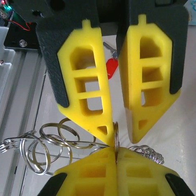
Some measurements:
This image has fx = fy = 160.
Estimate the left/right move needed to align the gripper with the red-headed key at pixel (111,67). (Unit: metres)
Answer: left by 0.008 meters
How far forward, along the gripper's axis, is the red-headed key at pixel (111,67) from the tips of the jaws (metres)?
Answer: approximately 0.224 meters
